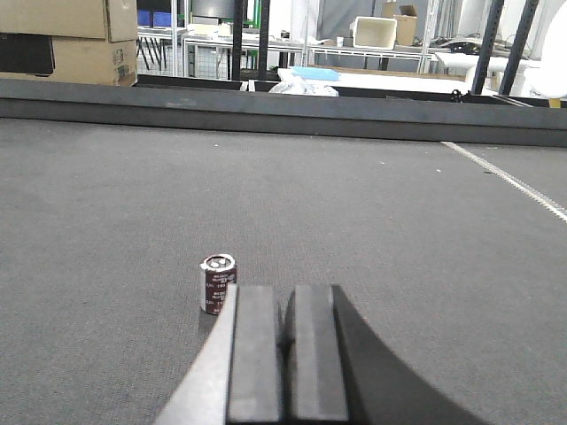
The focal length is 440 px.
1. Point 261,109 further away than point 44,282? (Y/N)
Y
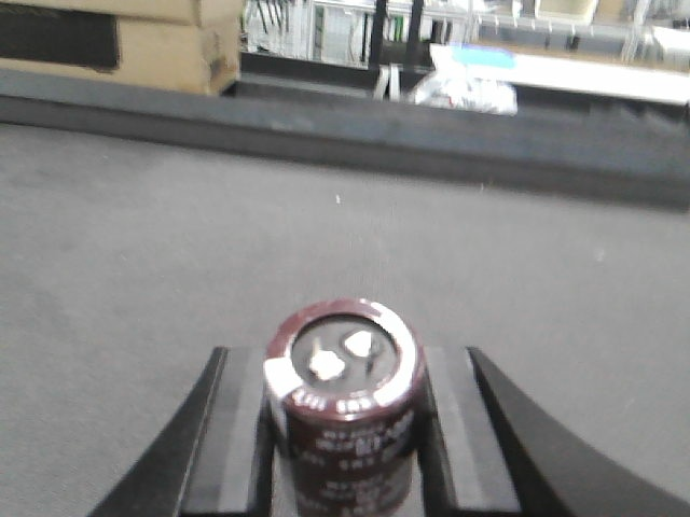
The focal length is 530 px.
2. Point 609,251 further away than point 181,129? (Y/N)
N
